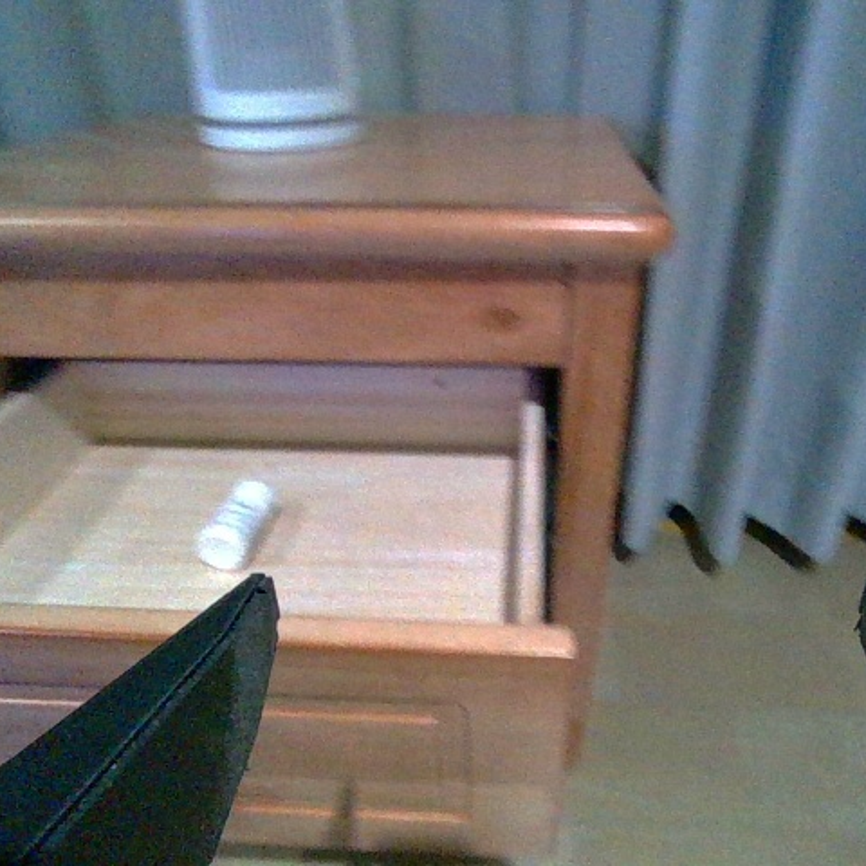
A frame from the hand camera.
The straight-line distance between the gripper tips and the small white medicine bottle seen at [237, 524] is 38.7 centimeters.
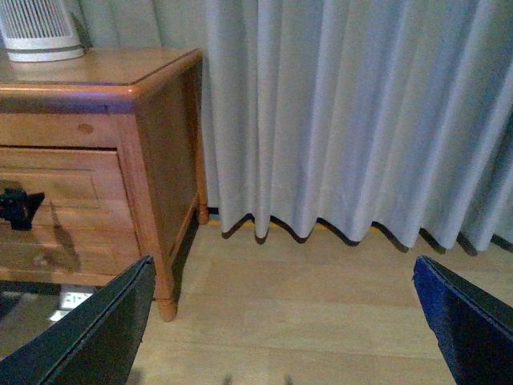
The straight-line distance between the gripper tips and the nightstand seen at [152, 160] is 44.6 centimeters.
